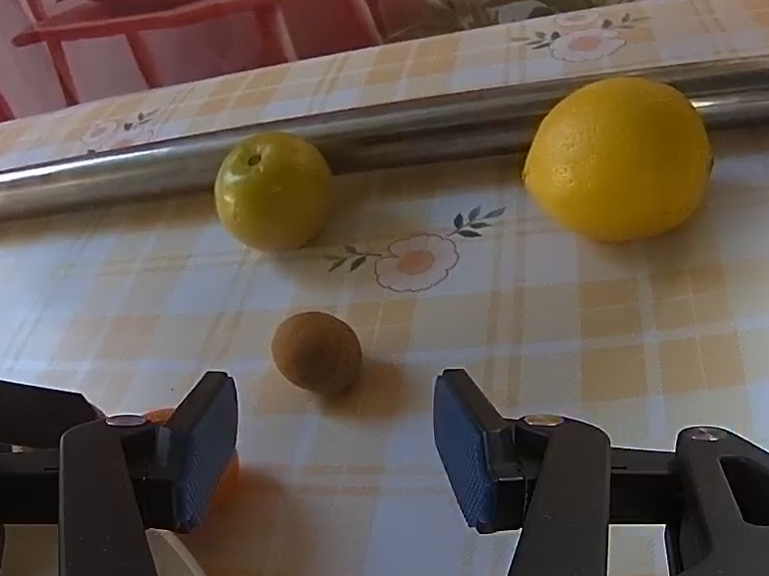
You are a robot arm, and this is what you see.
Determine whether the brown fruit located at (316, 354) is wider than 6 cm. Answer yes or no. no
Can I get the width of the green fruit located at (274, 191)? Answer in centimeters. 4.8
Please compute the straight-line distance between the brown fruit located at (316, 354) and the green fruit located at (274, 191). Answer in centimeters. 7.6
